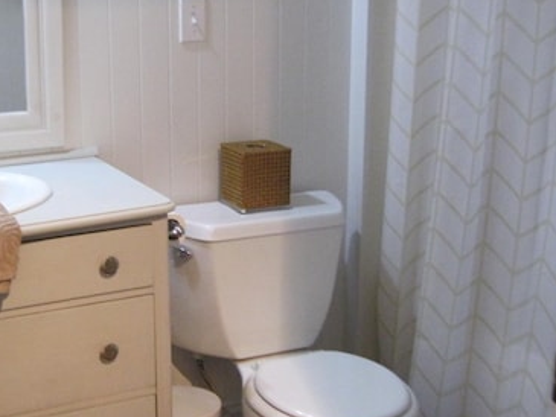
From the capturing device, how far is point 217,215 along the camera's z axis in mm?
2181

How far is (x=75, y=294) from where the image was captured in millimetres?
1706

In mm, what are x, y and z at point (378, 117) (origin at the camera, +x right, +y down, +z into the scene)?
(268, -243, 2430)

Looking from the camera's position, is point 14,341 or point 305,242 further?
point 305,242

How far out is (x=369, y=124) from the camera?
7.99 feet

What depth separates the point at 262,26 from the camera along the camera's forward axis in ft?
7.59

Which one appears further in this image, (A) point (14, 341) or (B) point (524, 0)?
(B) point (524, 0)

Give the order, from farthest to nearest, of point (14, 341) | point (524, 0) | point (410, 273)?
point (410, 273) > point (524, 0) > point (14, 341)

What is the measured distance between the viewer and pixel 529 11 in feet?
6.51

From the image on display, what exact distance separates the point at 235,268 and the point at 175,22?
2.04 feet

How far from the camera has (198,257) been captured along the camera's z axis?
2.11 m

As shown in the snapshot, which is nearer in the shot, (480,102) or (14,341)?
(14,341)

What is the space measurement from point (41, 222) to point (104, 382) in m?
0.37

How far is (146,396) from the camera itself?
1846 millimetres

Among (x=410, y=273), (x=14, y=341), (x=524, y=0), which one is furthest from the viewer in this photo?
(x=410, y=273)

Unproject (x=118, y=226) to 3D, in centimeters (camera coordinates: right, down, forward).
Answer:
(-31, 3, 173)

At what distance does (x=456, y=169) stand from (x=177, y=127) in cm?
69

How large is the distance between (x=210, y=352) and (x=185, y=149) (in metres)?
0.51

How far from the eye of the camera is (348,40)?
2.44 meters

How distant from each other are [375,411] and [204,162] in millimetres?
787

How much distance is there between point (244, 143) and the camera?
230 cm

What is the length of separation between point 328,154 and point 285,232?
406 millimetres

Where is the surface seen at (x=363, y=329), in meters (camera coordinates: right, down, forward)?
(0.24, 0.34, 2.58)
